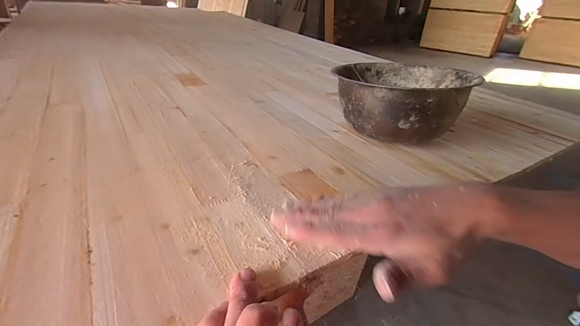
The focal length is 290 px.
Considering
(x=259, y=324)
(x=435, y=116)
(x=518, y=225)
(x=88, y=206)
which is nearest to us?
(x=259, y=324)

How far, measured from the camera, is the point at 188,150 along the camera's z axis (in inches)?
16.21

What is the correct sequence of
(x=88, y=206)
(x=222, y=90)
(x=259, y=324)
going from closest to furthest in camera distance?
1. (x=259, y=324)
2. (x=88, y=206)
3. (x=222, y=90)

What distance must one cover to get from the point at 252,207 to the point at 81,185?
0.191m

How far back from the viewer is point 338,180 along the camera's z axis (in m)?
0.381

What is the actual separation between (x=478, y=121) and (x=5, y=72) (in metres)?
1.051

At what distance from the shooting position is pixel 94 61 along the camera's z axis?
799mm

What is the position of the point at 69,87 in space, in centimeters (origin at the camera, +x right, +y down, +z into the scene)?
(-46.0, -15.8, 60.8)

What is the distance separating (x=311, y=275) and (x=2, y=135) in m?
0.453

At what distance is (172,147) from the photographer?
1.360ft

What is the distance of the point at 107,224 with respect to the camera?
275 millimetres

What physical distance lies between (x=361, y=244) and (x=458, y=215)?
3.42 inches

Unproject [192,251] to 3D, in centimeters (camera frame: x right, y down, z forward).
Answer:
(-8.6, 7.8, 25.7)

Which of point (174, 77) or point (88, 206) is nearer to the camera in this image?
point (88, 206)

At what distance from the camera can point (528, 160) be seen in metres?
0.512

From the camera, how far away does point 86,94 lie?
583 millimetres

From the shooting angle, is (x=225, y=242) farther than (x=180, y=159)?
No

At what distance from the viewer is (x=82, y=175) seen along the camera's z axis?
1.112 ft

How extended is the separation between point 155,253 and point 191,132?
25.2 centimetres

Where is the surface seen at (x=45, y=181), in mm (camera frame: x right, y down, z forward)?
(-268, 21, 321)

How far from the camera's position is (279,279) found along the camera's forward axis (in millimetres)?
240

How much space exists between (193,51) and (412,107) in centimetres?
91.1

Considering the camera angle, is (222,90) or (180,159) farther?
(222,90)
